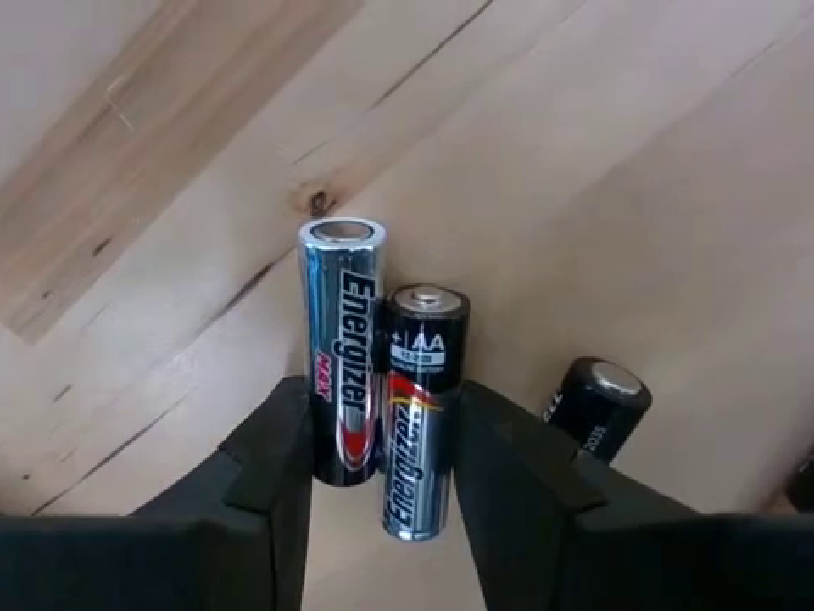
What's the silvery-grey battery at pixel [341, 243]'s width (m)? The silvery-grey battery at pixel [341, 243]: about 0.010 meters.
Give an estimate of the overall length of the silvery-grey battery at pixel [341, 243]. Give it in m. Around 0.043 meters long.
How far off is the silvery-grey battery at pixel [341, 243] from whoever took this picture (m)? About 0.077 meters.
